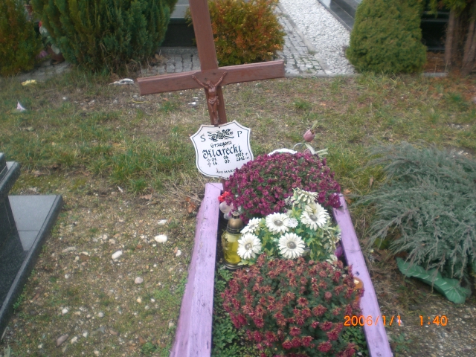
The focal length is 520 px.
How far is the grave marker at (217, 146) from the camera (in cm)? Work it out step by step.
Edges: (189, 138), (250, 138)
Actual size across the view ≈ 31.5 cm
Apparent size = 250 − 189 = 61 px
Depth = focal length × actual size / apparent size = 520 × 31.5 / 61 = 268.5 cm
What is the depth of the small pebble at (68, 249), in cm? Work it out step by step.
Edges: (62, 251), (76, 248)
Actual size across the view ≈ 7.0 cm
Apparent size = √((76 − 62)² + (251 − 248)²) = 14 px
Depth = focal length × actual size / apparent size = 520 × 7.0 / 14 = 260.0 cm
